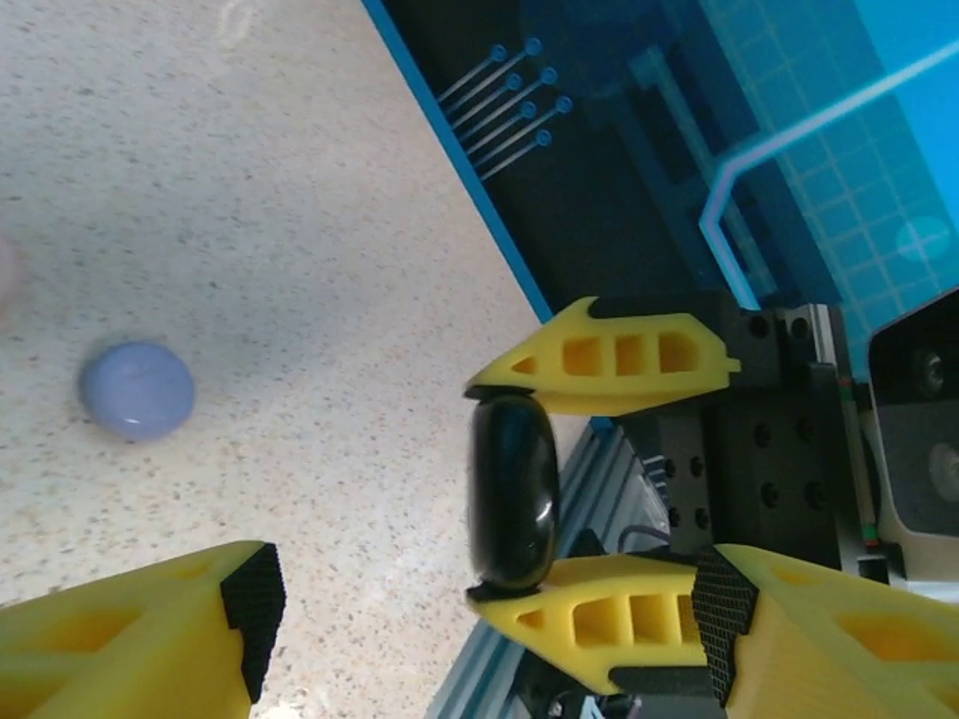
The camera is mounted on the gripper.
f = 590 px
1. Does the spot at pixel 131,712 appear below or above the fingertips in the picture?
below
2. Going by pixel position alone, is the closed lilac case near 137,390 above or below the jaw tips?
above
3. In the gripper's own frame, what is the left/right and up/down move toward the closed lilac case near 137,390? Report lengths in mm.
164 millimeters to the left; 63 millimeters down
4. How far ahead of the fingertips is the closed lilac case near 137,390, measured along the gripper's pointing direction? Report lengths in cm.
16.4 centimeters
